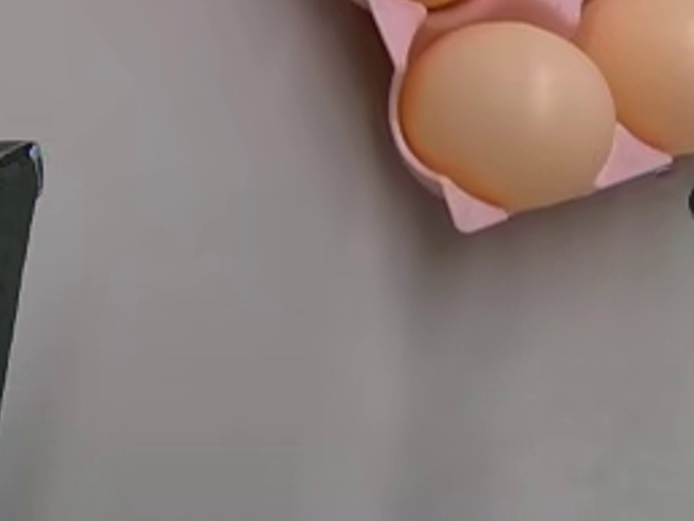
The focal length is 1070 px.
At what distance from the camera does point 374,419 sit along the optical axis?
210 mm

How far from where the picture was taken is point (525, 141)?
20.5 cm

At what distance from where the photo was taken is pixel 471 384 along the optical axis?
0.724ft

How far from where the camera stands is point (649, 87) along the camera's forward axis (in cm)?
22.6

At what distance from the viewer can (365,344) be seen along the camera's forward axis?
21.5cm

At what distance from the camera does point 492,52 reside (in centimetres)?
21.0

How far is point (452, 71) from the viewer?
210 millimetres

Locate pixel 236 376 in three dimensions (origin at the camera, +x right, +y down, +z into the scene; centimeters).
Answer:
(-2.1, 2.1, 20.2)

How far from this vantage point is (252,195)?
217mm

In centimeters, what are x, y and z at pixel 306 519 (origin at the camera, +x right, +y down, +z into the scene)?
(-0.7, 4.6, 19.9)

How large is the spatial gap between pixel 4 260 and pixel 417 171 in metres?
0.132

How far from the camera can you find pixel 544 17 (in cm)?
22.6

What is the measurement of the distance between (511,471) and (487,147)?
0.208 feet

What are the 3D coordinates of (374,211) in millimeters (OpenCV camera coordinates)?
(6, -11, 227)
